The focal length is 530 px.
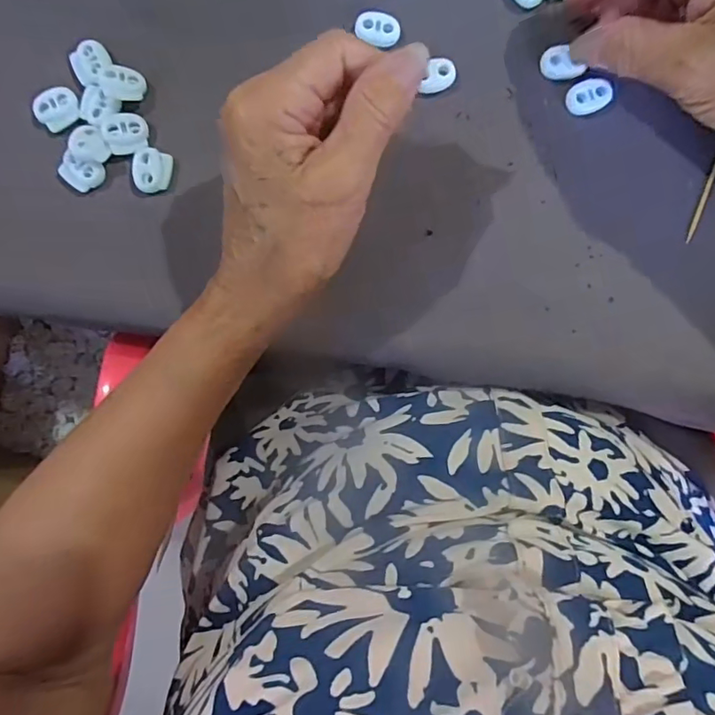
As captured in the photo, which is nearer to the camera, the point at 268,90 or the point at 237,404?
the point at 268,90

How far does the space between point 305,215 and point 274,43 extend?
0.430 feet

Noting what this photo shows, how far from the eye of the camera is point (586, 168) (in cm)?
26.8

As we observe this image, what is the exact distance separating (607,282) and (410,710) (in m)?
0.211

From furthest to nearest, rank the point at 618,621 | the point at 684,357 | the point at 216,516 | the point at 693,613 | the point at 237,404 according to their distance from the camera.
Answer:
the point at 237,404, the point at 216,516, the point at 684,357, the point at 693,613, the point at 618,621

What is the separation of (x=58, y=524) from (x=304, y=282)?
0.152 m

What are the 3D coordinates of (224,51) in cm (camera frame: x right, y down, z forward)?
(-6.8, -15.8, 27.2)

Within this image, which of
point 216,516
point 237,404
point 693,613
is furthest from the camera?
point 237,404

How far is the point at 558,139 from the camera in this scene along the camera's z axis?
0.269m

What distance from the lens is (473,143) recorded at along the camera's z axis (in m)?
0.268

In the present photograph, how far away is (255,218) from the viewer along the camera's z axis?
205 mm

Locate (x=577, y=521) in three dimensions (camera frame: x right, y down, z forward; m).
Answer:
(0.097, 0.072, 0.233)

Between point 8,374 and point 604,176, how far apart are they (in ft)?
2.747

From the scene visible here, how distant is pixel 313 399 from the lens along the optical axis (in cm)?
31.2

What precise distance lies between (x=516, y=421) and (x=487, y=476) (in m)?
0.038

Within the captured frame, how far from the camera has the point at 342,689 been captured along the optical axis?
0.160m

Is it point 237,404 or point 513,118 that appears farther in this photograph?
point 237,404

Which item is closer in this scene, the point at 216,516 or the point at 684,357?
the point at 684,357

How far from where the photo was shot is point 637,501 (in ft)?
0.829

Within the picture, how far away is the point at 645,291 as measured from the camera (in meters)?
0.263

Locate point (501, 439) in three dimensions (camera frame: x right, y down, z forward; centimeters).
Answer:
(6.9, 4.0, 25.4)

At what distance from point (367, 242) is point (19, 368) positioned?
733 millimetres

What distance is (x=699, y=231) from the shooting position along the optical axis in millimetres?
265
